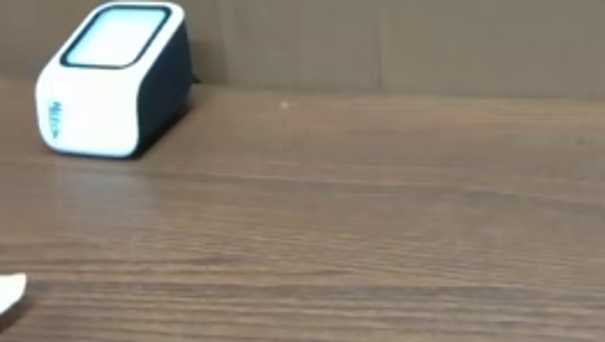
The distance between the lens and the point at (x=167, y=98) is 60.5 centimeters.
Taking depth into account, the point at (x=435, y=160) and the point at (x=428, y=285) are 14.2 centimeters apart.
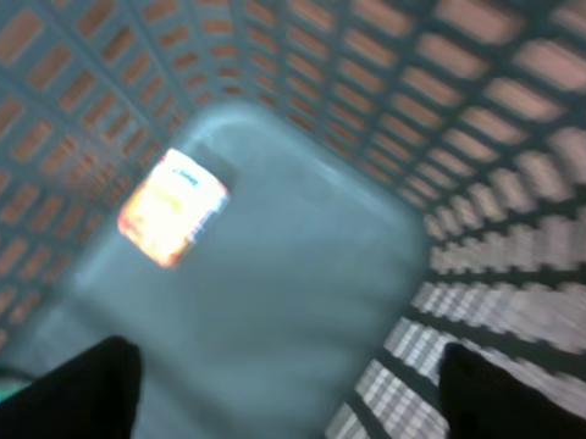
The distance between the lens and the point at (x=371, y=201) is 32.0 centimeters.
Taking depth into account, the point at (x=371, y=201) and the point at (x=348, y=204) are 1.9 centimeters apart.
